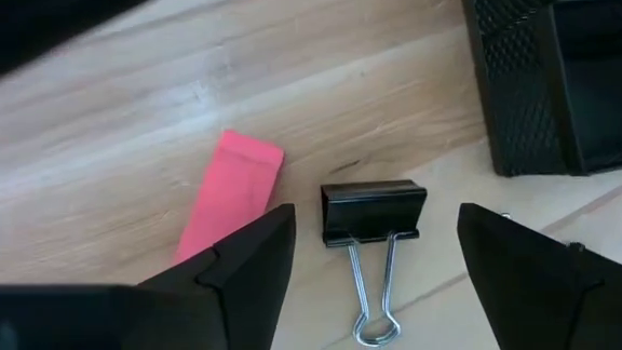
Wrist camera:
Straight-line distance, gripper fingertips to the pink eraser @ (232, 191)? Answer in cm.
Close to 4.8cm.
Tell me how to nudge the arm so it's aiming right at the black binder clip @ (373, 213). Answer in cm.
That's 0.2cm left and 0.1cm up.
